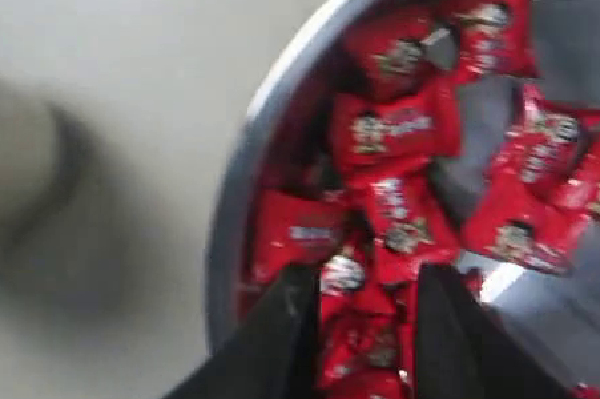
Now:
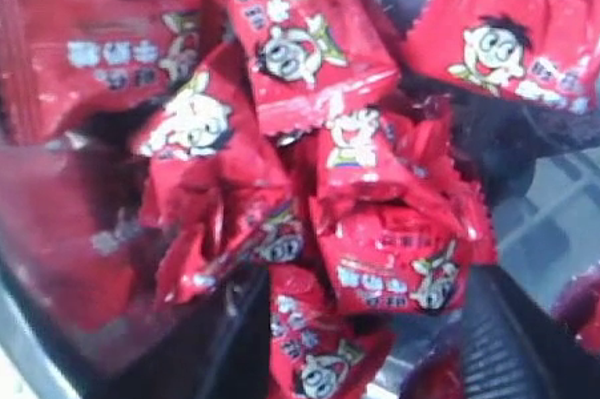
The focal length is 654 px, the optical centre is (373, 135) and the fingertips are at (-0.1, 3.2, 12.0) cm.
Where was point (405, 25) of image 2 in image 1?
[465, 223]
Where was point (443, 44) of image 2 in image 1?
[486, 234]
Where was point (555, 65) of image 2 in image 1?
[548, 248]
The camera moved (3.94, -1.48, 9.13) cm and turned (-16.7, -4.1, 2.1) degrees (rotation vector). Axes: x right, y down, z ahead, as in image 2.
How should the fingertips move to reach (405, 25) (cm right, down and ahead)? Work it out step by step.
Match in image 1: (465, 223)
Lens distortion: small
Corrected for the turn = (465, 223) rotated by (16.7, 4.1, -2.1) degrees = (514, 26)
Shift in x = 514 - 405 = 109 px
Pixels from centre = 514 - 373 = 141 px
Depth = (focal length * move right - pixels from centre * move ahead) / shift = (654 * 3.94 - 141 * 9.13) / 109 = (2576.76 - 1287.33) / 109 = 1289.43 / 109 = 11.8 cm
Right of the camera = (x - centre x) * depth / focal length = (405 - 373) * 11.8 / 654 = 0.6 cm
Down from the camera = (y - centre y) * depth / focal length = (25 - 135) * 11.8 / 654 = -2.0 cm
From the fingertips = (right, down, depth) - fingertips = (0.6, -2.0, 11.8) - (-0.1, 3.2, 12.0) = (0.7, -5.2, -0.2) cm
Would the fingertips close on that exact spot? no
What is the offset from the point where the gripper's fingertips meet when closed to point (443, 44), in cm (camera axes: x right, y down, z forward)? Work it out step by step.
Match in image 1: (486, 234)
Lens distortion: small
Corrected for the turn = (486, 234) rotated by (16.7, 4.1, -2.1) degrees = (535, 37)
Shift in x = 535 - 443 = 92 px
Pixels from centre = 535 - 373 = 162 px
Depth = (focal length * move right - pixels from centre * move ahead) / shift = (654 * 3.94 - 162 * 9.13) / 92 = (2576.76 - 1479.06) / 92 = 1097.7 / 92 = 11.9 cm
Right of the camera = (x - centre x) * depth / focal length = (443 - 373) * 11.9 / 654 = 1.3 cm
Down from the camera = (y - centre y) * depth / focal length = (44 - 135) * 11.9 / 654 = -1.7 cm
From the fingertips = (right, down, depth) - fingertips = (1.3, -1.7, 11.9) - (-0.1, 3.2, 12.0) = (1.4, -4.9, -0.1) cm
Would the fingertips close on that exact spot? no
